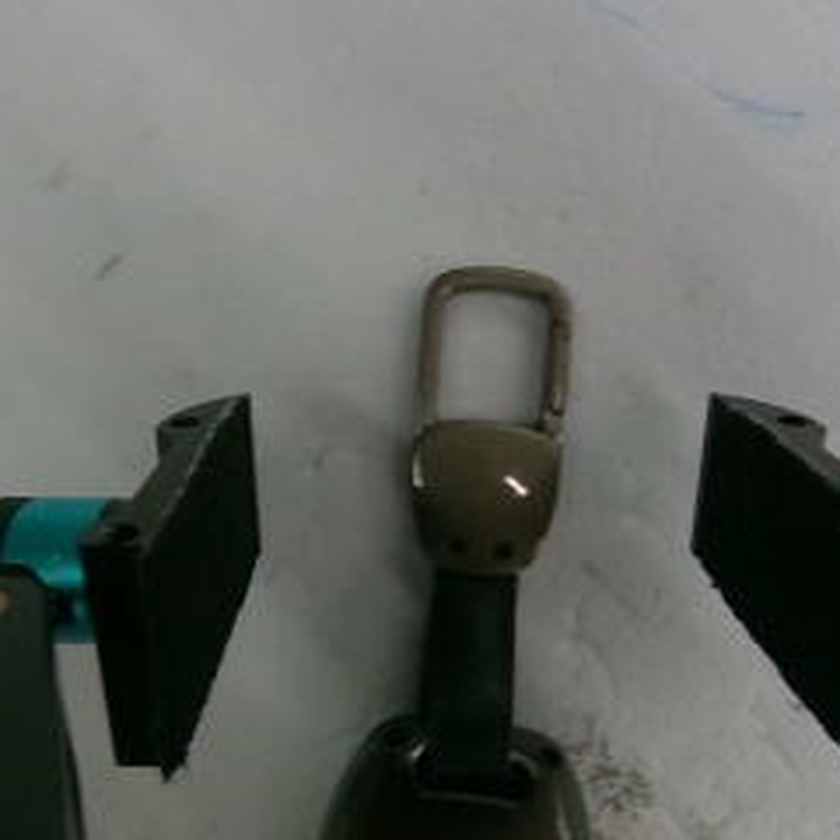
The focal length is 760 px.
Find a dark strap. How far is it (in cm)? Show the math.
Pixel: (474, 603)
Endpoints: (465, 790), (472, 580)
Apparent span = √((472 - 465)² + (790 - 580)²) = 210 px
Actual span ≈ 2.7 cm
Depth = focal length · actual span / apparent span = 760 · 2.7 / 210 = 9.8 cm
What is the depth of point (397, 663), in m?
0.116
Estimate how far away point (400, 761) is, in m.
0.102
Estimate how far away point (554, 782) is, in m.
0.101
